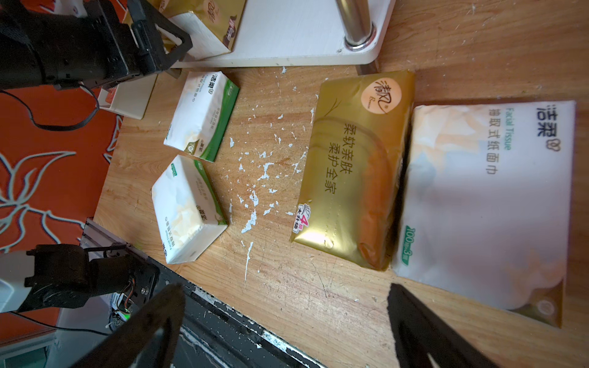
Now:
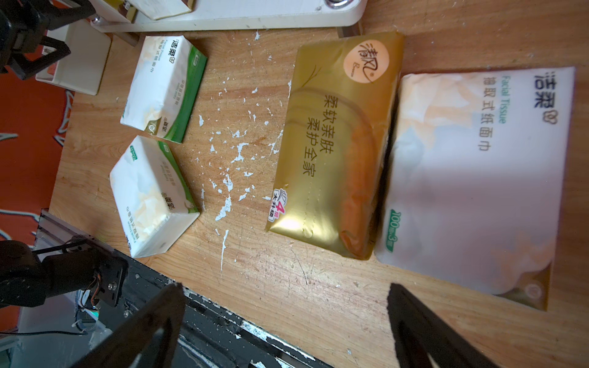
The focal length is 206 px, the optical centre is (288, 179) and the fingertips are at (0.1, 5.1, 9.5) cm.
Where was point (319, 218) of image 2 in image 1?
[339, 230]
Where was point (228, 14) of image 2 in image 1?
[261, 55]
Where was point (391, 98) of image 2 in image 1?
[404, 126]
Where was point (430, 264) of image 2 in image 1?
[443, 277]
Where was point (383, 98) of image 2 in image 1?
[397, 126]
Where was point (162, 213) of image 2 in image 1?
[196, 224]
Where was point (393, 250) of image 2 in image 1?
[408, 264]
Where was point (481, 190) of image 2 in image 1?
[490, 210]
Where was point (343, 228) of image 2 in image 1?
[361, 241]
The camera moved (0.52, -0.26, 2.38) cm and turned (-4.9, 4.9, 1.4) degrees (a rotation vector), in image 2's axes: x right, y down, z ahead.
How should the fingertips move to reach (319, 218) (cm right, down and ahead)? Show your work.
Same point in image 1: (339, 230)
Lens distortion: small
With the camera's turn undone = (339, 230) rotated by (4.9, -4.9, -1.4) degrees = (321, 210)
Disparity in y = 210 - 218 = -8 px, too small to triangulate
Depth by eye ≈ 14.7 cm
Right of the camera ≈ 2.2 cm
Down from the camera ≈ 2.6 cm
From the fingertips = (right, down, depth) - fingertips = (2.2, 2.6, 14.7) - (0.1, 5.1, 9.5) = (2.1, -2.5, 5.2) cm
Between the fingers? no
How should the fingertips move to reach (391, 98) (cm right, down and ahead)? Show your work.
Same point in image 1: (404, 126)
Lens distortion: small
With the camera's turn undone = (404, 126) rotated by (4.9, -4.9, -1.4) degrees = (383, 107)
Disparity in y = 107 - 98 = 9 px, too small to triangulate
Depth by eye ≈ 15.0 cm
Right of the camera ≈ 7.6 cm
Down from the camera ≈ -5.5 cm
From the fingertips = (right, down, depth) - fingertips = (7.6, -5.5, 15.0) - (0.1, 5.1, 9.5) = (7.5, -10.6, 5.5) cm
Between the fingers? no
